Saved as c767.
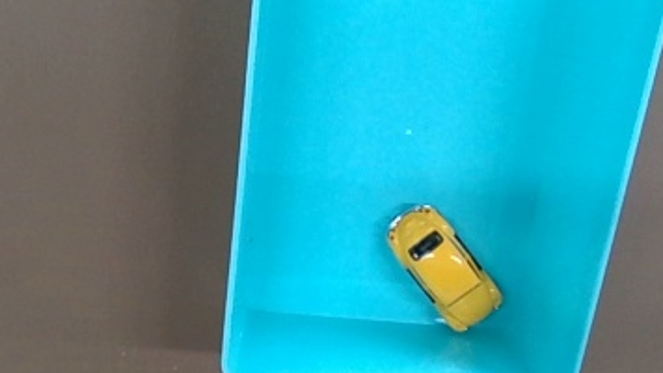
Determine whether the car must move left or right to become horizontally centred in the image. left
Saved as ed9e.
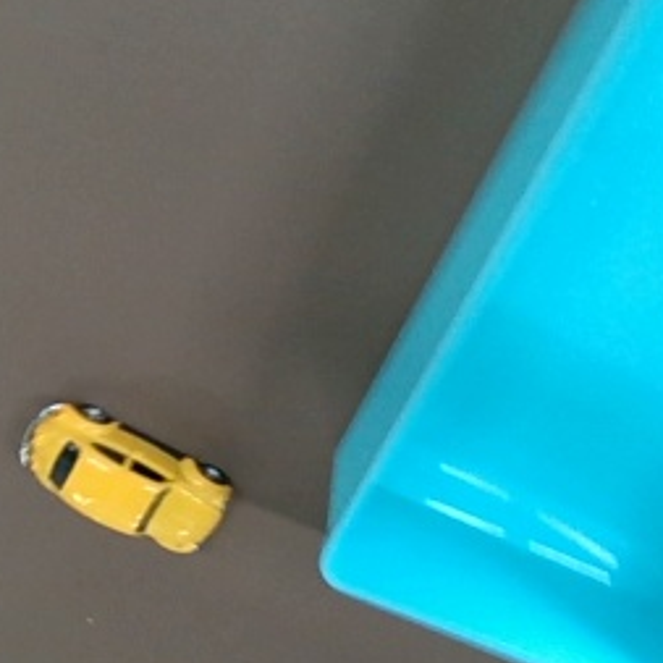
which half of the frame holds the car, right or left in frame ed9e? left
